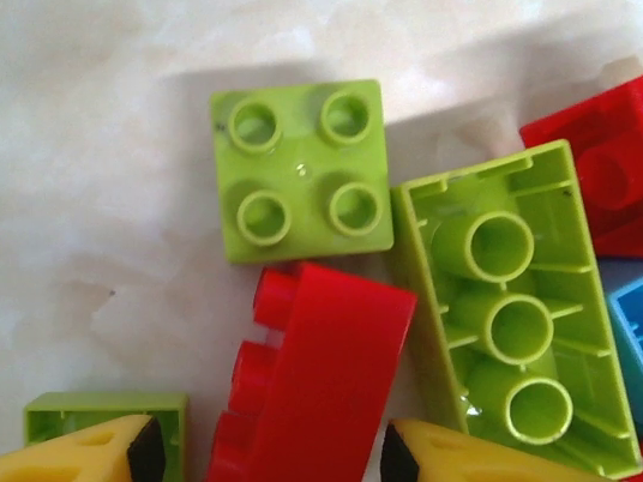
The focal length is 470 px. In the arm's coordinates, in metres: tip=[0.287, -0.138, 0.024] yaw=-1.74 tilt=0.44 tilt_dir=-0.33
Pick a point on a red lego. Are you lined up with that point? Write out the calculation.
Red lego: at (298, 426)
Where the gripper would land: (272, 439)
Error right in the image ≈ 0.002 m
Error up in the image ≈ 0.010 m
Image right, in the arm's axes = (cos(yaw), sin(yaw)) = (cos(-1.74), sin(-1.74)) = (-0.168, -0.986)
Image up, in the arm's axes = (-sin(yaw), cos(yaw)) = (0.986, -0.168)
Move = error right * image right + error up * image up = 0.002 * (-0.168, -0.986) + 0.010 * (0.986, -0.168) = (0.010, -0.004) m
Goal = tip + move = (0.287, -0.138) + (0.010, -0.004) = (0.297, -0.142) m
Distance to move = sqrt(0.010^2 + (-0.004)^2) = 0.011 m
Lined up (within 0.02 m)? 0.011 < 0.02, so yes
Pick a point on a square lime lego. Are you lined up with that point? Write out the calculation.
Square lime lego: at (301, 161)
Where the gripper would land: (272, 439)
Error right in the image ≈ 0.005 m
Error up in the image ≈ 0.054 m
Image right, in the arm's axes = (cos(yaw), sin(yaw)) = (cos(-1.74), sin(-1.74)) = (-0.168, -0.986)
Image up, in the arm's axes = (-sin(yaw), cos(yaw)) = (0.986, -0.168)
Move = error right * image right + error up * image up = 0.005 * (-0.168, -0.986) + 0.054 * (0.986, -0.168) = (0.052, -0.014) m
Goal = tip + move = (0.287, -0.138) + (0.052, -0.014) = (0.339, -0.152) m
Distance to move = sqrt(0.052^2 + (-0.014)^2) = 0.054 m
Lined up (within 0.02 m)? 0.054 >= 0.02, so no
